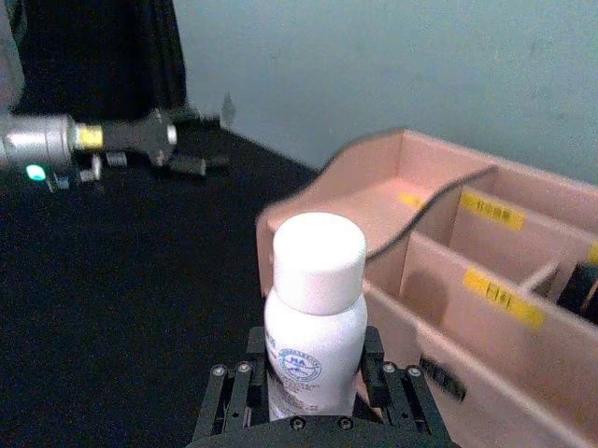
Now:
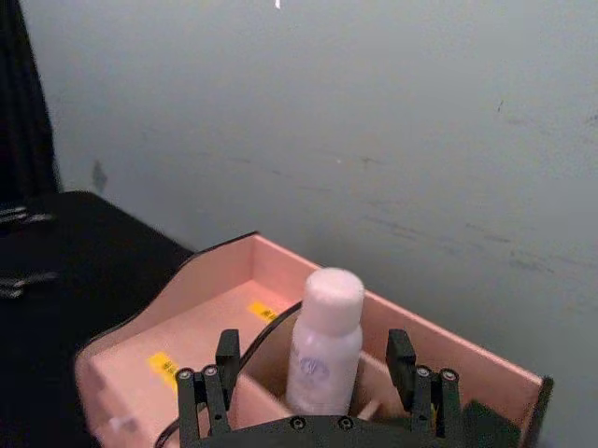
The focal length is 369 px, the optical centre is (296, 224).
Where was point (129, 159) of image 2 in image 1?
[258, 88]
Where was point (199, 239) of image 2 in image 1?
[326, 159]
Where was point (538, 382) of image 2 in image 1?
out of view
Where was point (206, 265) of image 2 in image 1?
[359, 154]
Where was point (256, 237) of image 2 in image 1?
[405, 133]
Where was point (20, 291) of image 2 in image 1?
[203, 170]
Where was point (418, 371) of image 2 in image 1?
on the gripper
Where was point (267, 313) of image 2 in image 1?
[417, 202]
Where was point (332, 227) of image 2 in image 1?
[479, 128]
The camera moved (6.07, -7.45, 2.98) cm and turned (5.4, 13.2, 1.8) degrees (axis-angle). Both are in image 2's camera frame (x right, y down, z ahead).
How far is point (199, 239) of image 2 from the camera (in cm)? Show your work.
Match in image 1: (326, 159)
Lens distortion: small
Corrected for the turn = (326, 159) rotated by (-5.4, -13.2, -1.8) degrees = (239, 195)
Parallax in y = 195 − 239 = -44 px
Pixels from centre = 195 − 224 = -29 px
Depth = (focal length × move down − pixels from centre × move ahead) ÷ parallax = (369 × (-7.45) − (-29) × 2.98) ÷ (-44) = (-2749.05 − (-86.42)) ÷ (-44) = -2662.63 ÷ (-44) = 60.5 cm
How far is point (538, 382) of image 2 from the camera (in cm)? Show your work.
Match in image 1: out of view, so can't triangulate
Estimated depth ≈ 22.9 cm
